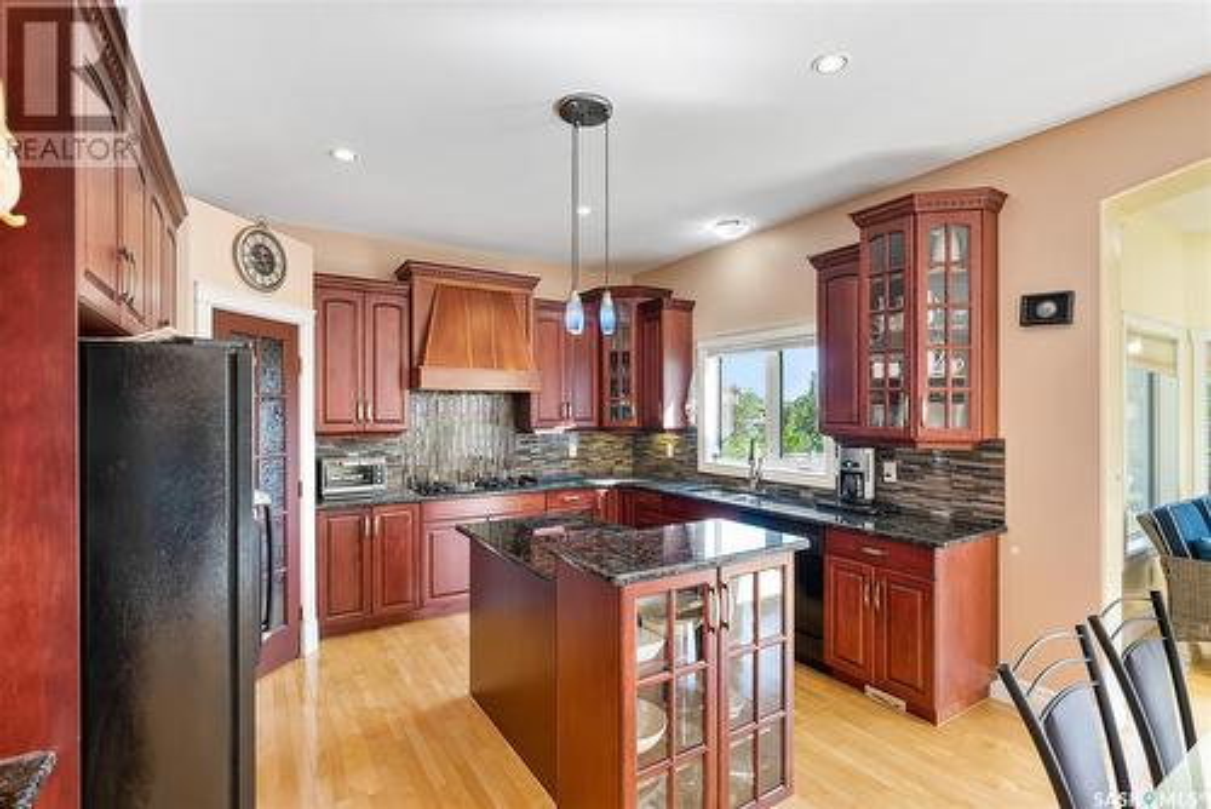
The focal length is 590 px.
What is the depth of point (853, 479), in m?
3.611
